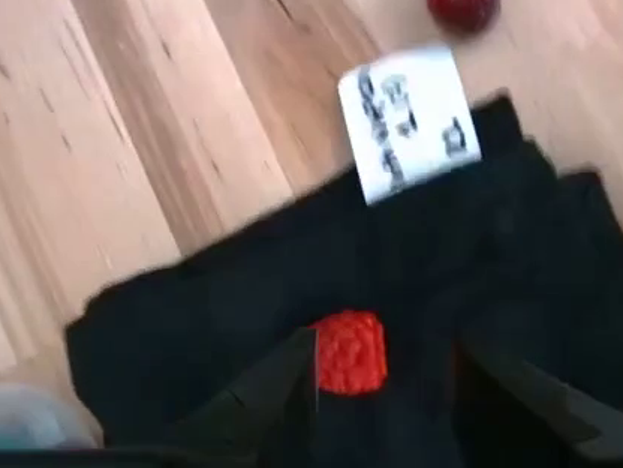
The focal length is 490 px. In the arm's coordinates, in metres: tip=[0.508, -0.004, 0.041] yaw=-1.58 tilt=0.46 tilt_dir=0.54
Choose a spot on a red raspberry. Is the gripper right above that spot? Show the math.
Red raspberry: at (352, 362)
Going straight down, the gripper lands at: (403, 334)
Error right in the picture ≈ -0.013 m
Error up in the picture ≈ -0.007 m
Picture right, in the arm's axes = (cos(yaw), sin(yaw)) = (cos(-1.58), sin(-1.58)) = (-0.009, -1.000)
Picture up, in the arm's axes = (-sin(yaw), cos(yaw)) = (1.000, -0.009)
Move = error right * picture right + error up * picture up = -0.013 * (-0.009, -1.000) + (-0.007) * (1.000, -0.009) = (-0.007, 0.013) m
New position = tip + move = (0.508, -0.004) + (-0.007, 0.013) = (0.501, 0.009) m
Distance to move = sqrt((-0.007)^2 + 0.013^2) = 0.015 m
Lined up (within 0.02 m)? 0.015 < 0.02, so yes
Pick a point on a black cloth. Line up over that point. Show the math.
Black cloth: at (488, 260)
Going straight down, the gripper lands at: (403, 334)
Error right in the picture ≈ 0.023 m
Error up in the picture ≈ 0.020 m
Picture right, in the arm's axes = (cos(yaw), sin(yaw)) = (cos(-1.58), sin(-1.58)) = (-0.009, -1.000)
Picture up, in the arm's axes = (-sin(yaw), cos(yaw)) = (1.000, -0.009)
Move = error right * picture right + error up * picture up = 0.023 * (-0.009, -1.000) + 0.020 * (1.000, -0.009) = (0.020, -0.023) m
New position = tip + move = (0.508, -0.004) + (0.020, -0.023) = (0.528, -0.027) m
Distance to move = sqrt(0.020^2 + (-0.023)^2) = 0.030 m
Lined up before the move (within 0.02 m)? 0.030 >= 0.02, so no
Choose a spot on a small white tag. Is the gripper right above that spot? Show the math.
Small white tag: at (412, 134)
Going straight down, the gripper lands at: (403, 334)
Error right in the picture ≈ 0.002 m
Error up in the picture ≈ 0.057 m
Picture right, in the arm's axes = (cos(yaw), sin(yaw)) = (cos(-1.58), sin(-1.58)) = (-0.009, -1.000)
Picture up, in the arm's axes = (-sin(yaw), cos(yaw)) = (1.000, -0.009)
Move = error right * picture right + error up * picture up = 0.002 * (-0.009, -1.000) + 0.057 * (1.000, -0.009) = (0.057, -0.003) m
New position = tip + move = (0.508, -0.004) + (0.057, -0.003) = (0.565, -0.007) m
Distance to move = sqrt(0.057^2 + (-0.003)^2) = 0.057 m
Lined up (within 0.02 m)? 0.057 >= 0.02, so no
